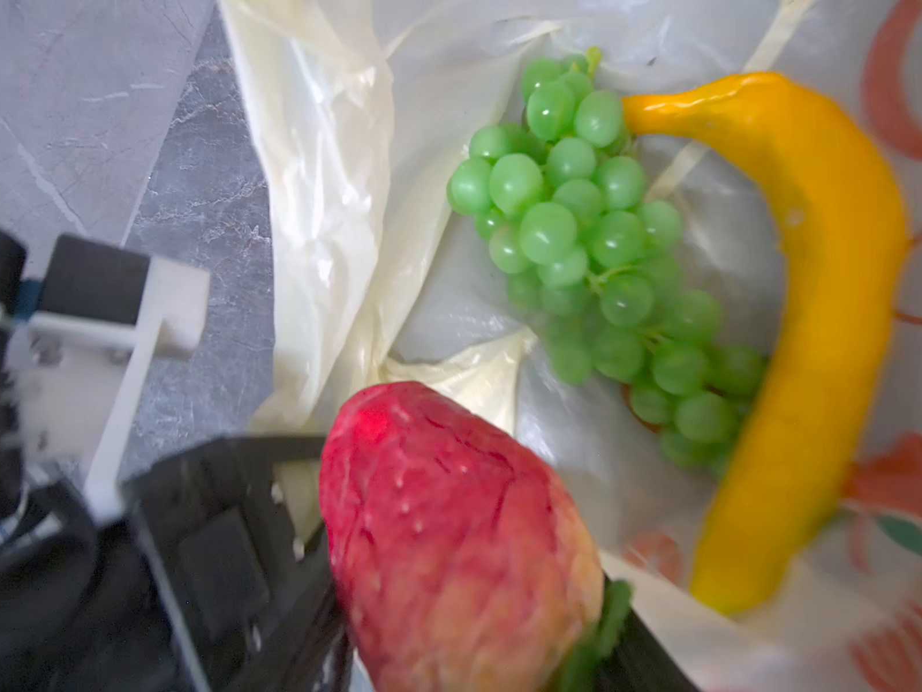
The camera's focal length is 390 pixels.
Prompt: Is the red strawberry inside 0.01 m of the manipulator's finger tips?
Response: No

